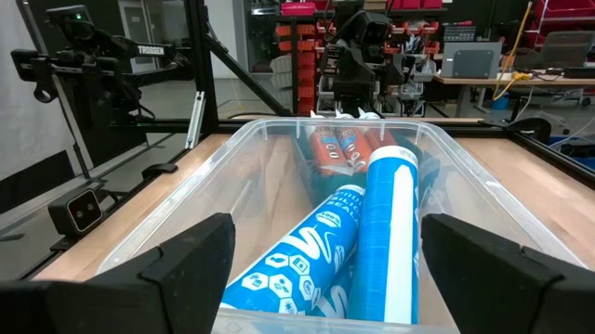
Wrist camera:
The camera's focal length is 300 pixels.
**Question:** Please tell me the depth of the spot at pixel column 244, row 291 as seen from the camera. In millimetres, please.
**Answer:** 153

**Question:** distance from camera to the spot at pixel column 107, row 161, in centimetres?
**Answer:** 283.2

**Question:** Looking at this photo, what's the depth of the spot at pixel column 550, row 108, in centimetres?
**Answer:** 346.6

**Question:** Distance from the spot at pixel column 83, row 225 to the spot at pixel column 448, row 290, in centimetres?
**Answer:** 43.4

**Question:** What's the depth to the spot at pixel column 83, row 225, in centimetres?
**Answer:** 38.2

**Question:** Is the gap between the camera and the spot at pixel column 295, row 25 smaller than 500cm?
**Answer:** yes

